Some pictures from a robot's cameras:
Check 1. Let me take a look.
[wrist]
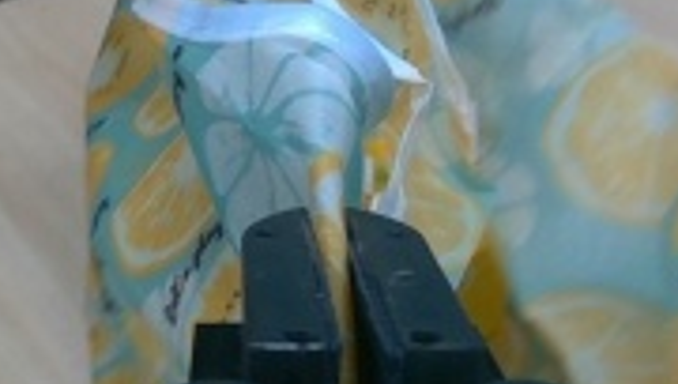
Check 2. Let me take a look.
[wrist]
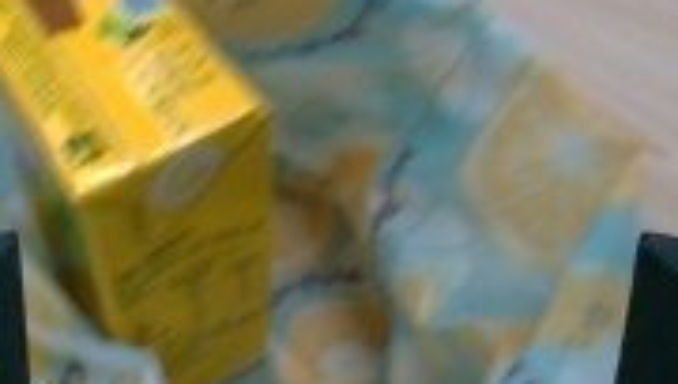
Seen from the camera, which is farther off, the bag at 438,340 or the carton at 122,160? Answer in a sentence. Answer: Of the bag at 438,340 and the carton at 122,160, the one farther from the camera is the bag.
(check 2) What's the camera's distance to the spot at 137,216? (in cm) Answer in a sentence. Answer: From the lens, the spot at 137,216 is about 15 cm away.
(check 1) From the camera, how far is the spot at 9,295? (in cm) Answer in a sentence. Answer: From where the picture was taken, the spot at 9,295 is about 34 cm away.
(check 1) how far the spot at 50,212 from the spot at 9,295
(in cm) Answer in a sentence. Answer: The real-world distance between the spot at 50,212 and the spot at 9,295 is approximately 5 cm.
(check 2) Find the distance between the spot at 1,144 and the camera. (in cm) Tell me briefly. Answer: The spot at 1,144 is at a depth of 21 cm.
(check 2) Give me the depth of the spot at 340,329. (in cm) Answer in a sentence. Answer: Seen from the camera, the spot at 340,329 lies at a depth of 24 cm.
